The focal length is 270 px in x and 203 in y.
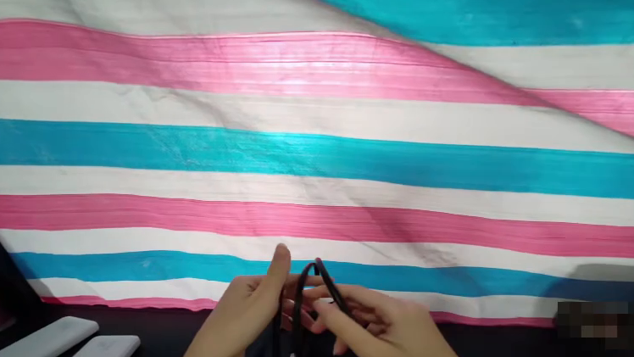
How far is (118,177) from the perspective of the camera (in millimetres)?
451

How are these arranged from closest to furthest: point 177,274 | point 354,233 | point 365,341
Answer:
1. point 365,341
2. point 354,233
3. point 177,274

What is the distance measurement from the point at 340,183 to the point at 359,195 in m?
0.040

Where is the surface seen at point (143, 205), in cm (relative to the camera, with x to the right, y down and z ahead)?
(-30.0, 6.2, 46.6)

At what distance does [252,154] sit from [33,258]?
60.0 centimetres

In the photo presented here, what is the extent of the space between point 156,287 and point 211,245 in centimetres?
22.4

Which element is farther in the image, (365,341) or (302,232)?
(302,232)

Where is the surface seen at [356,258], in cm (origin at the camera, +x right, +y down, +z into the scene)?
(7.2, 18.5, 45.0)

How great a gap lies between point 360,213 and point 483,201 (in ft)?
0.616

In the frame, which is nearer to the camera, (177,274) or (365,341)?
(365,341)

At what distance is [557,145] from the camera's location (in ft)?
1.253

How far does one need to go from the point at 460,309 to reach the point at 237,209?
50.1 cm

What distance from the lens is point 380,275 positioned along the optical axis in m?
0.479

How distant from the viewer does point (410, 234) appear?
438 mm

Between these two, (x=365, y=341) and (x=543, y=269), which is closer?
(x=365, y=341)

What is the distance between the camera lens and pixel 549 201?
1.337 ft

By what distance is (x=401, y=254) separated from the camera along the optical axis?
1.487 feet

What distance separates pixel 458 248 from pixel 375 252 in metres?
0.163

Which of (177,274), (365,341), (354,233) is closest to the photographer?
(365,341)

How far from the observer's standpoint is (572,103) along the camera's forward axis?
1.438 feet

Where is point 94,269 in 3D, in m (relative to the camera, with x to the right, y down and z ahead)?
(-0.472, 0.249, 0.528)

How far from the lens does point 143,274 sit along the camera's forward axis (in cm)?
52.6

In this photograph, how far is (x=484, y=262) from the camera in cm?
46.7
